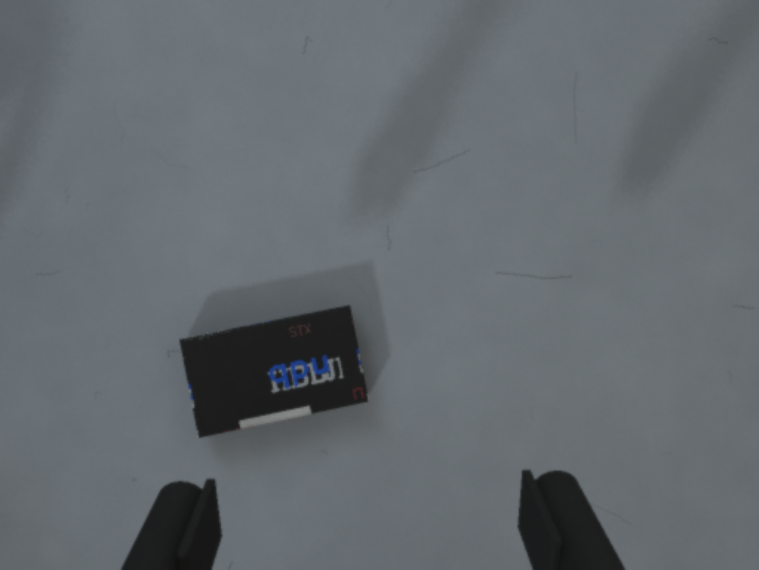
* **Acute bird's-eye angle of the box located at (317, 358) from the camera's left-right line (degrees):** 11°
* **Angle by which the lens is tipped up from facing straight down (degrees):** 5°
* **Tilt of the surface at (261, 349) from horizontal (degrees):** 0°
